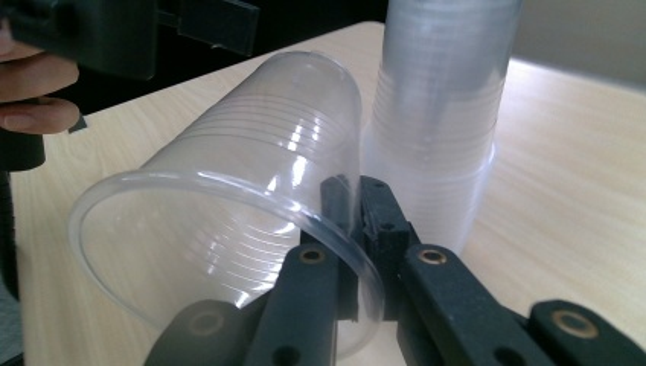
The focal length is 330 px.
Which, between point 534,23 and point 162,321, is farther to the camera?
point 534,23

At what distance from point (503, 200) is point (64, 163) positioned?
16.79 inches

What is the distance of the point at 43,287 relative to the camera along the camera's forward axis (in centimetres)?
23.3

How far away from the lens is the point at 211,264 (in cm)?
15.5

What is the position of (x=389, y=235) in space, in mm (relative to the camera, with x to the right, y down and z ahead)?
(17, 13, 81)

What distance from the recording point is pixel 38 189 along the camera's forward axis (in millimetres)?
315

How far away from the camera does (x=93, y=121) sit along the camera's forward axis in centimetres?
41.0

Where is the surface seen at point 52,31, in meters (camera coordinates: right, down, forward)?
(-0.072, -0.041, 0.087)

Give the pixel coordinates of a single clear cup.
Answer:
(221, 199)

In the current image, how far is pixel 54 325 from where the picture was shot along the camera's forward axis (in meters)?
0.211

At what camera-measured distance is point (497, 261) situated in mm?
224

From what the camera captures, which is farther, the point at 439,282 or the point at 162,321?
the point at 162,321

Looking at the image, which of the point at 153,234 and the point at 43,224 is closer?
the point at 153,234

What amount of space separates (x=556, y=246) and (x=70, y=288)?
13.48 inches

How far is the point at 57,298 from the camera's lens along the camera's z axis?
226 millimetres

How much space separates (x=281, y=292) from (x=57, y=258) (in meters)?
0.276

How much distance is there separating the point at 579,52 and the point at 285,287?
1586mm

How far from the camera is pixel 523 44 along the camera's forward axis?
1.346 m
